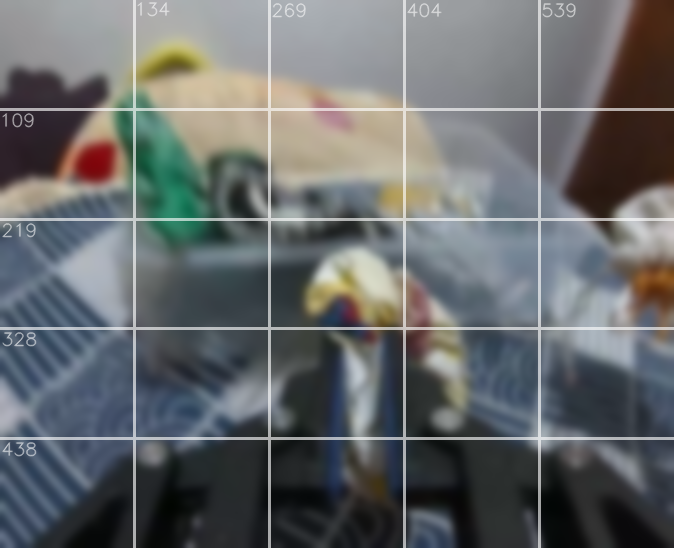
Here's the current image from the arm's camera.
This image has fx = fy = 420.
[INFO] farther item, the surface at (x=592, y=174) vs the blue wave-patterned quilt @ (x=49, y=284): the surface at (x=592, y=174)
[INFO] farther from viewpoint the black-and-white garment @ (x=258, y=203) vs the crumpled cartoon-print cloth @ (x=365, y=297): the black-and-white garment
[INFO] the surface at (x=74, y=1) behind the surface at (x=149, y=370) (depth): 31.6 inches
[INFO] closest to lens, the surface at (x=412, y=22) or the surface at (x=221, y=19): the surface at (x=221, y=19)
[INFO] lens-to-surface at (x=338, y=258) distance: 5.3 inches
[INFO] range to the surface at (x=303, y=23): 52.2 inches
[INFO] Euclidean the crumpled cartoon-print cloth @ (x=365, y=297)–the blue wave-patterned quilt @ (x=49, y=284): 8.3 inches
